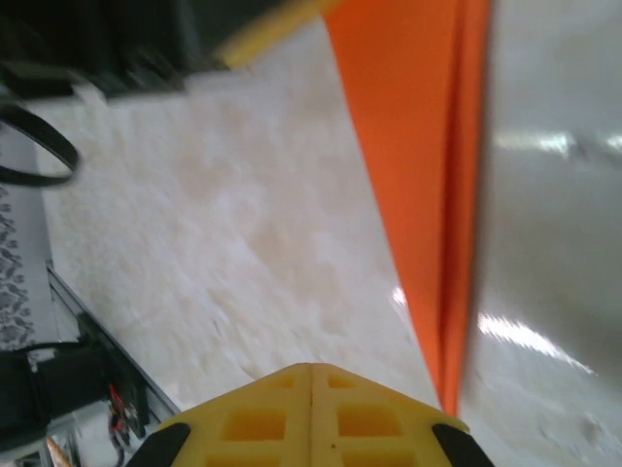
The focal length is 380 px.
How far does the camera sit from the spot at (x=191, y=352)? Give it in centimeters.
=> about 26.4 cm
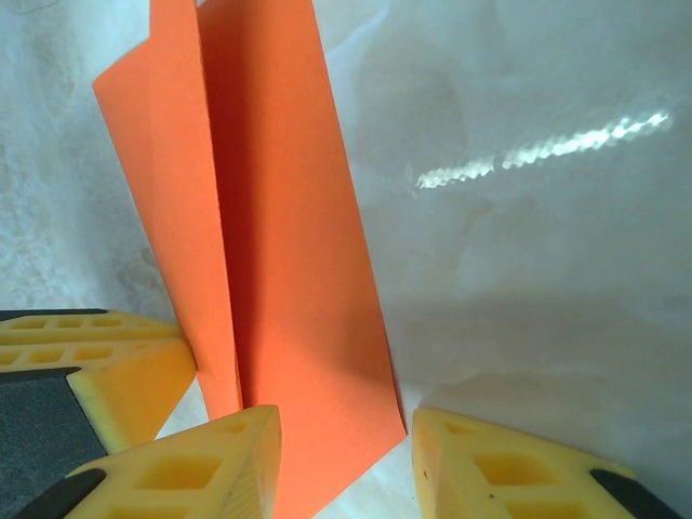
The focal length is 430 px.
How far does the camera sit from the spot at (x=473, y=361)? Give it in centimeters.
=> about 7.8 cm
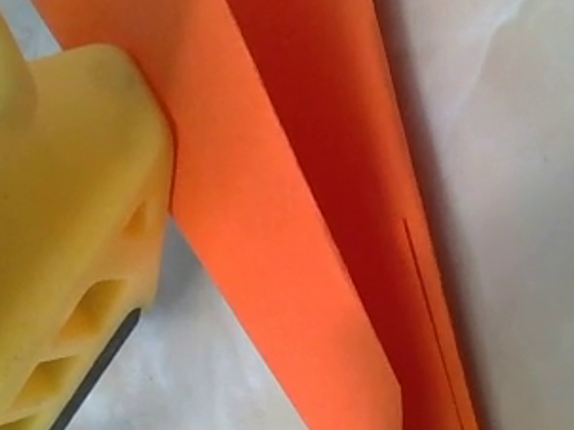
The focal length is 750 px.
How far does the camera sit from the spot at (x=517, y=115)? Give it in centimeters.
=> about 7.2 cm
